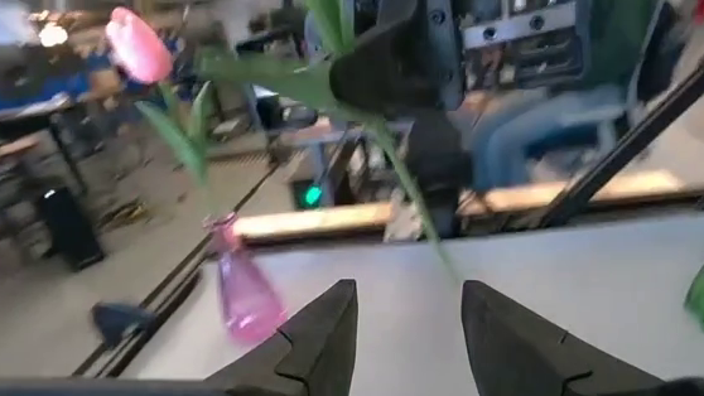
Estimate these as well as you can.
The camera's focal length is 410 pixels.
[request] To move the tulip near (143, 56) onto the spot of the pink vase near (252, 308) by the shortest path, which way does it go in the image, left or right?
(A) left (B) right
[reply] (B)
[request] To stop the pink vase near (252, 308) from being pushed sideways into the tulip near (143, 56), which side of the pink vase near (252, 308) should a stopper go on, left or right, as the camera sees it?
(A) left (B) right
[reply] (A)
[request] With pixel rows counted downward from the top edge, which has the smaller row number, the tulip near (143, 56) or the pink vase near (252, 308)?
(A) the tulip (B) the pink vase
[reply] (A)
[request] If the rule is 'grab the tulip near (143, 56) unless it is closer to the camera than the pink vase near (252, 308)', should the tulip near (143, 56) be grabbed?
(A) yes (B) no
[reply] (B)
